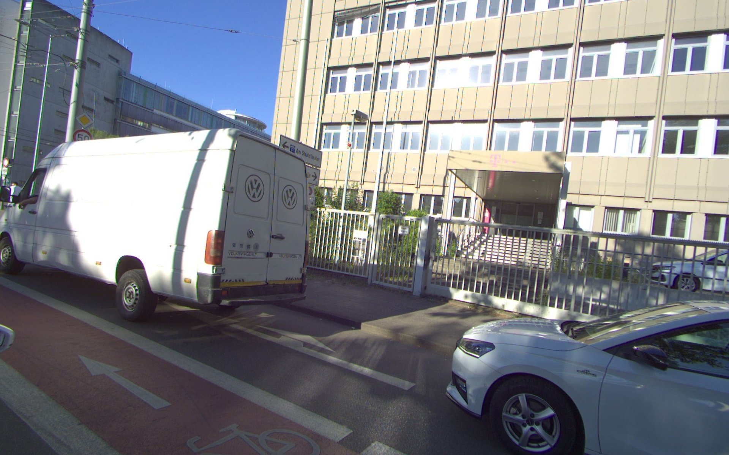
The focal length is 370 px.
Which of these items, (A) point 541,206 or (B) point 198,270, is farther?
(A) point 541,206

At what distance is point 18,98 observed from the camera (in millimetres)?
47102

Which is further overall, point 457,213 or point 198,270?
point 457,213

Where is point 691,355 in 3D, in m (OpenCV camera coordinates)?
(3.16, 1.10, 3.63)

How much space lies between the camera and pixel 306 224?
19.4ft

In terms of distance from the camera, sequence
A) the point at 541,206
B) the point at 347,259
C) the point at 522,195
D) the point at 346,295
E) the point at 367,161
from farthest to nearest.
the point at 367,161
the point at 541,206
the point at 522,195
the point at 347,259
the point at 346,295

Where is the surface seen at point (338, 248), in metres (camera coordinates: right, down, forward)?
(-0.87, 0.33, 11.56)

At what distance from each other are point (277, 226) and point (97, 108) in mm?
66892

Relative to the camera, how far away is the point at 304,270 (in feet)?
18.9

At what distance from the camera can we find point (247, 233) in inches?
188

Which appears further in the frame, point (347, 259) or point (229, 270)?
point (347, 259)

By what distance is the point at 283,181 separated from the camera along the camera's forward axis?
5.45 m

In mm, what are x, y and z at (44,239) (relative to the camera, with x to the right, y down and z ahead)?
(-5359, 27, 6248)

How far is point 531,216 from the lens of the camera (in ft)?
81.9

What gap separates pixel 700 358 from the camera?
361 cm

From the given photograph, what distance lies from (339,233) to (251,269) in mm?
6688

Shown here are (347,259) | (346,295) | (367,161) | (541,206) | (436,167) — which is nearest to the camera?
(346,295)

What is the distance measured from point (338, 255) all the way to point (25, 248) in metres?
6.90

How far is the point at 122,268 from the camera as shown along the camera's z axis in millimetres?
5374

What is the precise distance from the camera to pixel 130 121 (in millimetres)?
61108

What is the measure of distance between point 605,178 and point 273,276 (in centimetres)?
2398

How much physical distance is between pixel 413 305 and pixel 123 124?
2655 inches

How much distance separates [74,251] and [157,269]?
6.87ft
